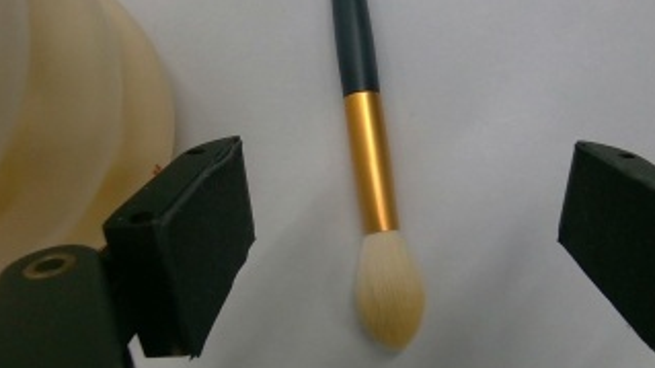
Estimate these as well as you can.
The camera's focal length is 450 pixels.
Q: Could you tell me how long the gold ferrule @ x=364, y=120 is in the real world?
A. 0.046 meters
B. 0.021 meters
C. 0.009 meters
A: A
Q: Teleop here, how wide is the gold ferrule @ x=364, y=120 so I can set the jaws?
A: 0.012 meters.
